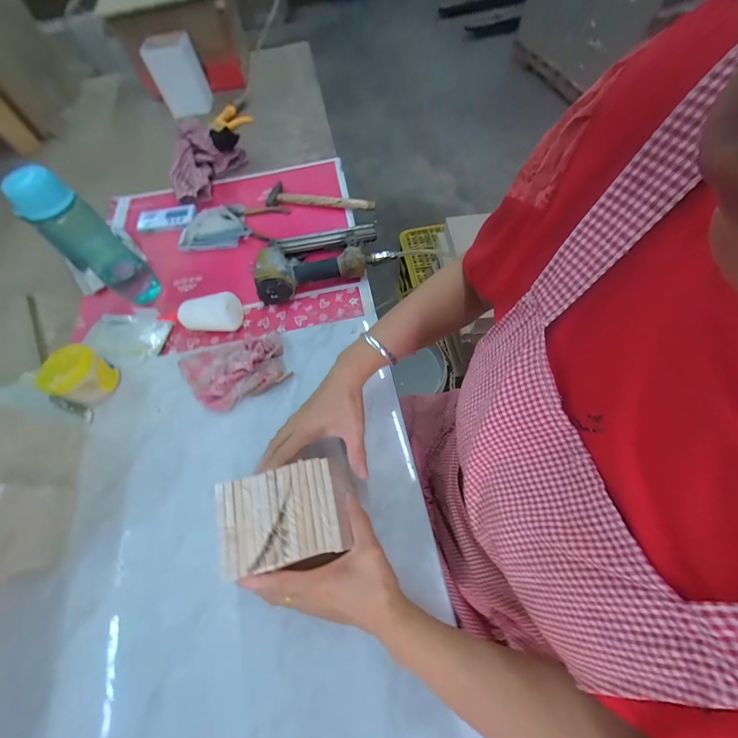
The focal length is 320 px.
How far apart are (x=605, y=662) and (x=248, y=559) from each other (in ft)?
0.890

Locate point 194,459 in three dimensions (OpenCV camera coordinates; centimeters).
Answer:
(-24.5, 12.8, 44.5)

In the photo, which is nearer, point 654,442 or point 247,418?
point 654,442

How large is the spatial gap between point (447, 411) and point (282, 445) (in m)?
0.280

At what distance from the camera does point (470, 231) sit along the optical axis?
34.36 inches

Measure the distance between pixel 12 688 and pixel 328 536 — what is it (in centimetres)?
40.2

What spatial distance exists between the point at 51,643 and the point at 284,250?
2.074 ft

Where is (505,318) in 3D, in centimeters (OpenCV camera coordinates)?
(11.1, -4.1, 25.8)

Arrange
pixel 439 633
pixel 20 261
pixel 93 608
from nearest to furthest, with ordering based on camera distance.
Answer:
1. pixel 439 633
2. pixel 93 608
3. pixel 20 261

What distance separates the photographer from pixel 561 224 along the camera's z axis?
20.8 centimetres

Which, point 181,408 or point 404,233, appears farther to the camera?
point 404,233

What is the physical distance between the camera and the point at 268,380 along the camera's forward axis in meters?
0.482

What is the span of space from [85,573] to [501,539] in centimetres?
48.3

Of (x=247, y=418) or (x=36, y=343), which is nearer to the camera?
(x=247, y=418)

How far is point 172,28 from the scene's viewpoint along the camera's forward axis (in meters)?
0.879

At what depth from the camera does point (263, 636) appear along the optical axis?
14.07 inches

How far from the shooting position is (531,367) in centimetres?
21.6

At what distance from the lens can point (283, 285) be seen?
0.546m

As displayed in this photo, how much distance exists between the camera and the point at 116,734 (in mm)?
328

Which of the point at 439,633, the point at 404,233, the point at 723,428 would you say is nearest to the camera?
the point at 723,428

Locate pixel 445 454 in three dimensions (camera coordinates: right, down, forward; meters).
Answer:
(0.115, 0.128, 0.474)

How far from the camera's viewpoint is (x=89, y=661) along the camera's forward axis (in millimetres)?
356

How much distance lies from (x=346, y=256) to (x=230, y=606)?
529 millimetres
